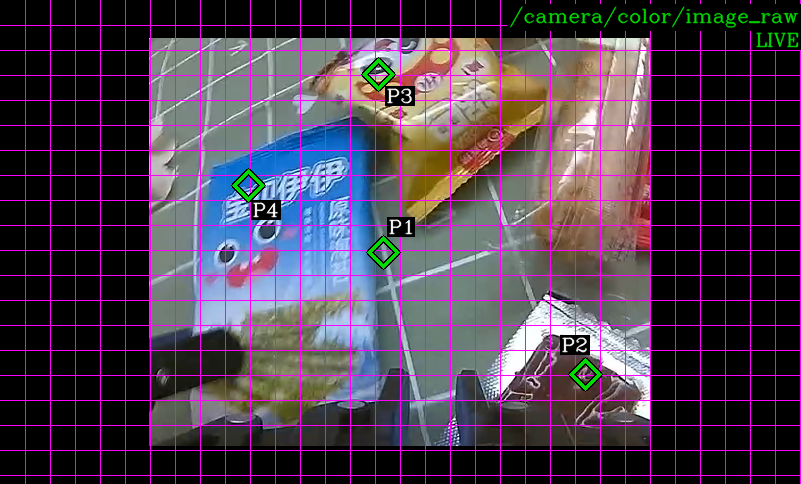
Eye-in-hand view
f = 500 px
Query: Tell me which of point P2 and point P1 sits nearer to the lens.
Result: Point P2.
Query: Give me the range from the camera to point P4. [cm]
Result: 23.4 cm.
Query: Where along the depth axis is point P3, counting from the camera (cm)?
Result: 21.5 cm.
